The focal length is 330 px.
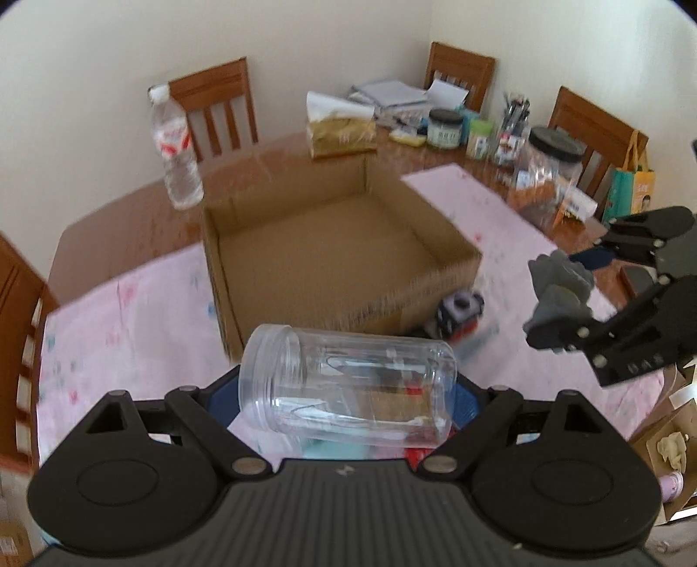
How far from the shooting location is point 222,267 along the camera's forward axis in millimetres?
383

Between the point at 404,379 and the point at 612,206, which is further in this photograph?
the point at 612,206

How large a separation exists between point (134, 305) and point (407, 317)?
33.9 centimetres

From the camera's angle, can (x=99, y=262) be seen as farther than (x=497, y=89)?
No

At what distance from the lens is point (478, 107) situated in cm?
115.6

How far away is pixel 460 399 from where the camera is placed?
11.5cm

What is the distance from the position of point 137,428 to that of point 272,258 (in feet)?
1.105

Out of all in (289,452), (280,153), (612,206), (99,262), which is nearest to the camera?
(289,452)

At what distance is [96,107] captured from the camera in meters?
0.771

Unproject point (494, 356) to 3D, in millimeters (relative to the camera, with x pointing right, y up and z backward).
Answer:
(156, -66, -309)

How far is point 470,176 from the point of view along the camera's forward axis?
1.758 feet

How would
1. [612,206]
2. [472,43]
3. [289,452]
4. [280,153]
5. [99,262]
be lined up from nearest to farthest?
[289,452] < [99,262] < [280,153] < [612,206] < [472,43]

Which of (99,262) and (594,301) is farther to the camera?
(99,262)

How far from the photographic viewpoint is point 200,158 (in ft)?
3.641

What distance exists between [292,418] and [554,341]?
0.162 m

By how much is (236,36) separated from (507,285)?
124.2 cm

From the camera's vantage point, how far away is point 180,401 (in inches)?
3.29

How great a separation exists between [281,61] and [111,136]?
0.731 meters

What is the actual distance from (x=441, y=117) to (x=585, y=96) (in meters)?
0.750

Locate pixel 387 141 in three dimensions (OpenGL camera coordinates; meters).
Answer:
(0.089, 0.320, -0.633)

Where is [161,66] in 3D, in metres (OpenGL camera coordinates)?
(-0.664, 0.821, -0.821)

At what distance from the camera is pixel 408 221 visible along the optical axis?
0.409m

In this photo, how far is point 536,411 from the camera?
0.081 m
